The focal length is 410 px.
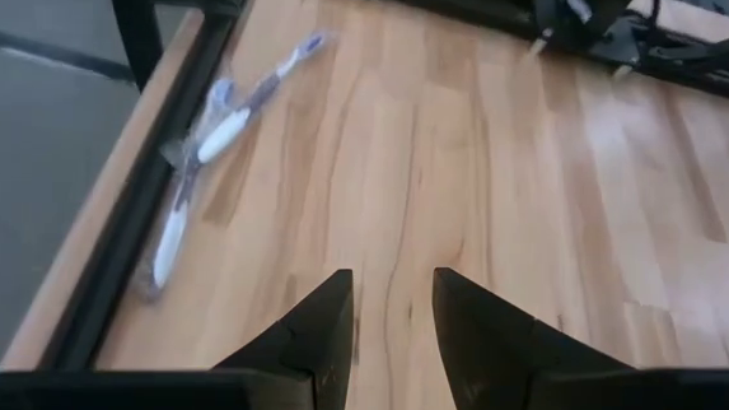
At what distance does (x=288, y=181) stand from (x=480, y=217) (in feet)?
0.514

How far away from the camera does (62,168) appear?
1.166m

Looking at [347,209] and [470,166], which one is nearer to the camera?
[347,209]

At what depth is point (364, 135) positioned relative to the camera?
13.80 inches

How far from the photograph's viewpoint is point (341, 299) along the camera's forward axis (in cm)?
8.4

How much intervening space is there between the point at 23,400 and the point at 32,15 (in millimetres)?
1876

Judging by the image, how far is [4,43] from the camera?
1.318 metres

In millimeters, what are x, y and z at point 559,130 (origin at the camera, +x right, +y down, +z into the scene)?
(192, -73, 409)

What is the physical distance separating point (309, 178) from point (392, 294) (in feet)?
0.353

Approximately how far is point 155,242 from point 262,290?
0.075 metres

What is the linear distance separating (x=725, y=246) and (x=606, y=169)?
0.422ft

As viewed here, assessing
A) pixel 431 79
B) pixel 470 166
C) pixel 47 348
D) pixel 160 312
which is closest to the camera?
pixel 47 348

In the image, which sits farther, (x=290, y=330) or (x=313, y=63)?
(x=313, y=63)

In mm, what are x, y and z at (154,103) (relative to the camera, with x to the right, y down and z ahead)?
(-159, -77, 311)

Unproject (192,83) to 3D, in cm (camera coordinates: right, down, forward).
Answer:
(-13.3, -9.4, 31.7)

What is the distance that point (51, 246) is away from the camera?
1.060m

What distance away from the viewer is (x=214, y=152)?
296 mm

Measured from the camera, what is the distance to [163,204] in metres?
0.274

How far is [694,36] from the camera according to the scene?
20.39 inches

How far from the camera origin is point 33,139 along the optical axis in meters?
1.187

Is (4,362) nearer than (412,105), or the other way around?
(4,362)

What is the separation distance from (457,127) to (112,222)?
0.284m

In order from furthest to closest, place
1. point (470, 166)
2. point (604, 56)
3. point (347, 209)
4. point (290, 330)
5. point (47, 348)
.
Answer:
point (604, 56), point (470, 166), point (347, 209), point (47, 348), point (290, 330)
